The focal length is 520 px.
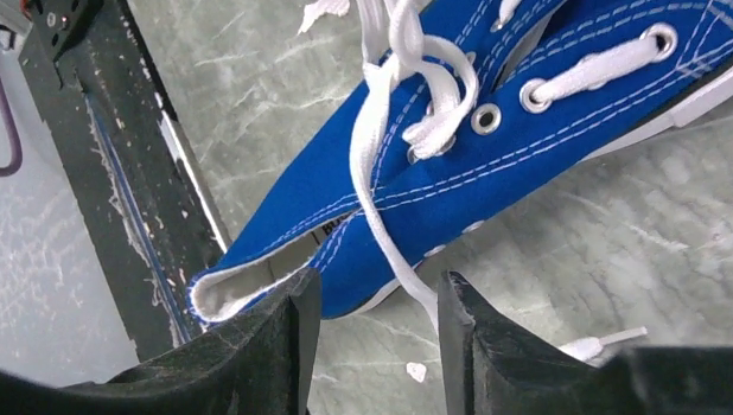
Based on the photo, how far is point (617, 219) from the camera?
17.8cm

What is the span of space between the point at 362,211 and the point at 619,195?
0.092m

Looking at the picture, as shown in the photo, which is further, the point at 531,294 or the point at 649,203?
the point at 531,294

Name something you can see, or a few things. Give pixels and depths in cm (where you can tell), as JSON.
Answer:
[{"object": "shoe", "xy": [504, 173], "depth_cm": 15.3}, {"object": "loose lace", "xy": [367, 163]}]

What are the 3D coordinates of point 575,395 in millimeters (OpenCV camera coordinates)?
(17, 15, 40)

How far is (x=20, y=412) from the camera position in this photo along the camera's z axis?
0.038 m

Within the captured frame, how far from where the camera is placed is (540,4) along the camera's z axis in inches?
5.90

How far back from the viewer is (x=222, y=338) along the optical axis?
9.4 cm

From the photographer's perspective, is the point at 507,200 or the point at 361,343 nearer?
the point at 507,200

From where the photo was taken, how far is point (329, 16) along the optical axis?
0.250 m

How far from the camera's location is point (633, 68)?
0.436 feet

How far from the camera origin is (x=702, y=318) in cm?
16.3

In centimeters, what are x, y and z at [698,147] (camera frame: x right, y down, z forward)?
(11.0, -2.0, 16.3)

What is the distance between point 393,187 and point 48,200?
35.6 centimetres

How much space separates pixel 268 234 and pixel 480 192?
0.092m

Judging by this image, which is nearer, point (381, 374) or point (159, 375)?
point (159, 375)

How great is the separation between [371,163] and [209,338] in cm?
8.1

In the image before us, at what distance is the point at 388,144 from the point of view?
6.97 inches
